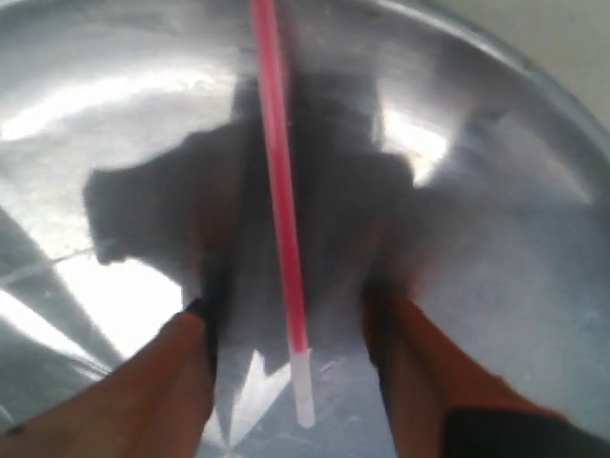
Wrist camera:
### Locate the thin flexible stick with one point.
(278, 191)

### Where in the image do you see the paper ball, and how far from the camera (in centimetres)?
Not in view

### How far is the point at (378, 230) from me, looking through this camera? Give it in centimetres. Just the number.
10.8

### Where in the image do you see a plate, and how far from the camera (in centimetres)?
(496, 191), 10.5 cm

